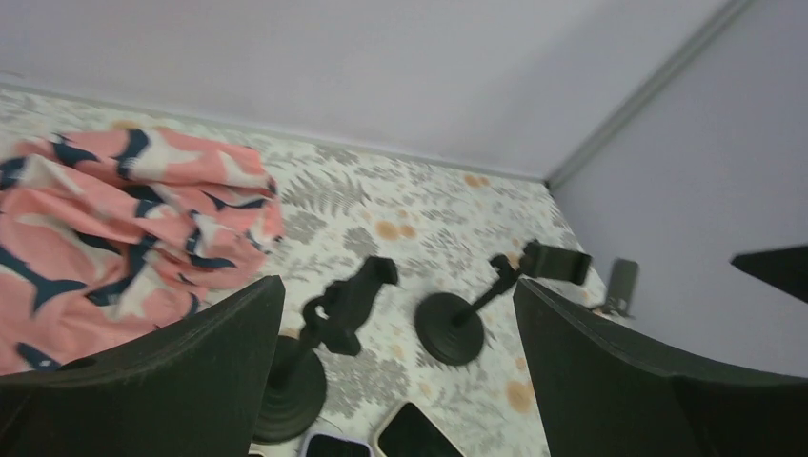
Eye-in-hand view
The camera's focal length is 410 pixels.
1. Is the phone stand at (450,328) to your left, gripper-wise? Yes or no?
no
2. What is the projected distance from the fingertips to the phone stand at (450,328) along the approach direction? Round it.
18cm
